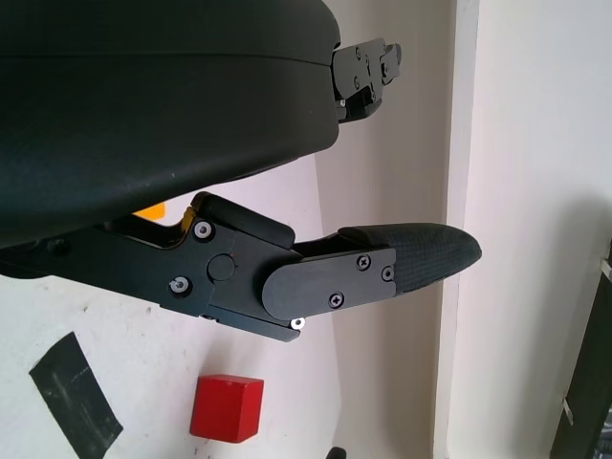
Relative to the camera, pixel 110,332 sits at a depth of 5.5 inches.
